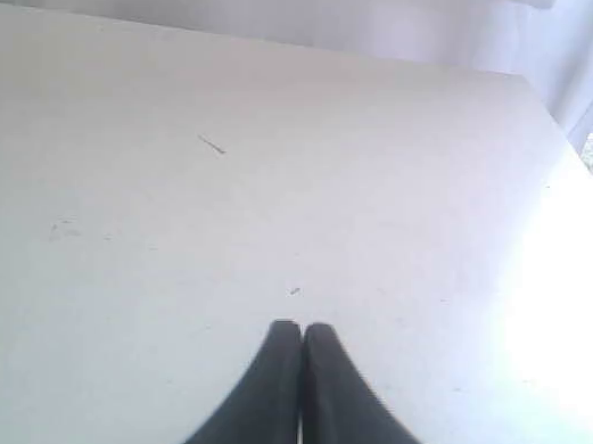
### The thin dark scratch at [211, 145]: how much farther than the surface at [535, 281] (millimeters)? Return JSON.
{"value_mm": 102}

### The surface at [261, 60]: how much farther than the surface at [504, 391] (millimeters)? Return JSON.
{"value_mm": 317}

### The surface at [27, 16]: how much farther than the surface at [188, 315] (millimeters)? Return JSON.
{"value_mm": 341}

